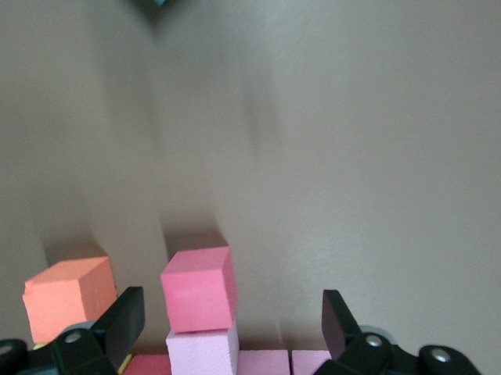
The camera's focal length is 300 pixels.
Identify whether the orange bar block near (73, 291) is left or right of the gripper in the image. left
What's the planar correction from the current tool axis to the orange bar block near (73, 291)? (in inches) 6.2 left, 1.7 down
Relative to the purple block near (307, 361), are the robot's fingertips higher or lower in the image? higher
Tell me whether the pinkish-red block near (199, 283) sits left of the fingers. yes
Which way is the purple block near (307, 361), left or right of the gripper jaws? right
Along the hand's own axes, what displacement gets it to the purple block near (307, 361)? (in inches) 2.8 right, 5.7 down, 6.5 forward
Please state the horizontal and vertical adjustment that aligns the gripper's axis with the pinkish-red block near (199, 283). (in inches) 1.5 left, 1.2 down
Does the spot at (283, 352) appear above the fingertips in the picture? no
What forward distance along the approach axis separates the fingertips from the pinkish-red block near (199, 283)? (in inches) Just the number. 4.2
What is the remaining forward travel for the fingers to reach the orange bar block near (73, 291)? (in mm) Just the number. 114
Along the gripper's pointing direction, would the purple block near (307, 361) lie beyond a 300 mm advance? no
